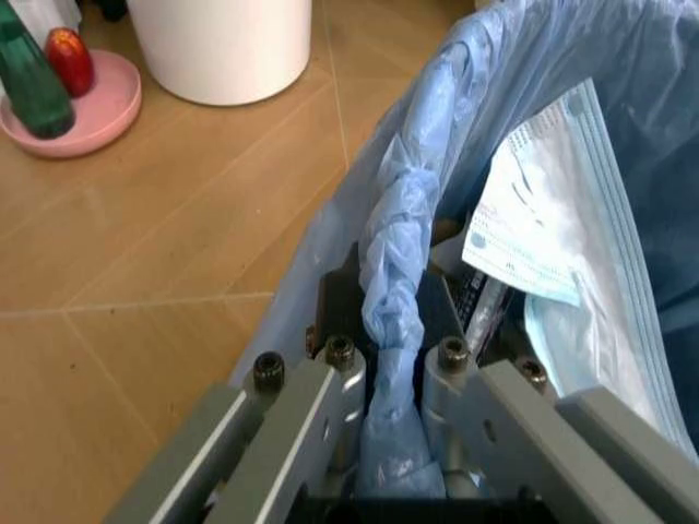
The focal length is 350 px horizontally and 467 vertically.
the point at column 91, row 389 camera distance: 42 cm
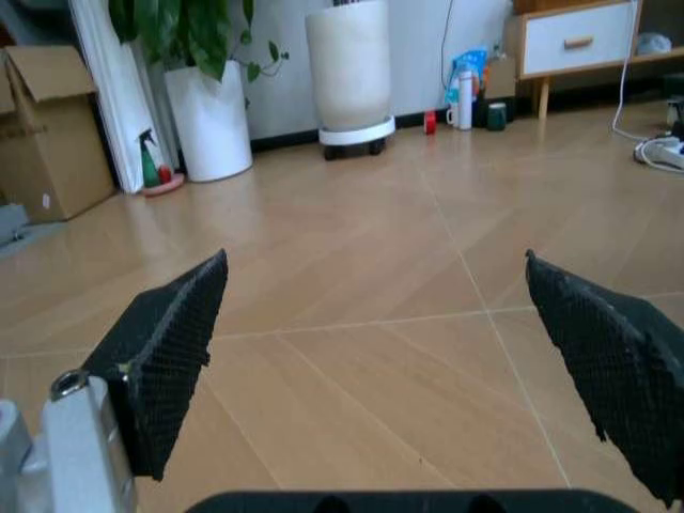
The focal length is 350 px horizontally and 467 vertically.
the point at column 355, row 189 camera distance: 133 cm
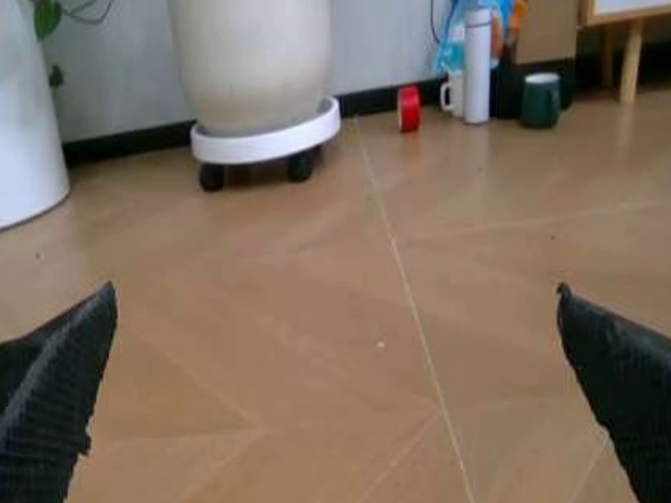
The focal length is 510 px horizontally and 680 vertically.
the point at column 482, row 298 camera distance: 76 cm
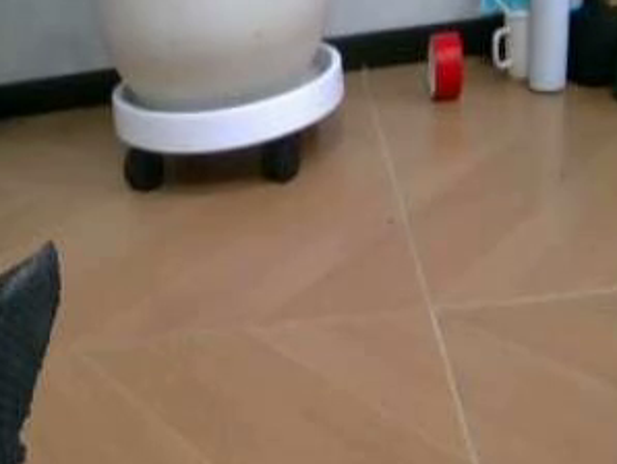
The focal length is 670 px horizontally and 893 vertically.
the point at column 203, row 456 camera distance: 59 cm
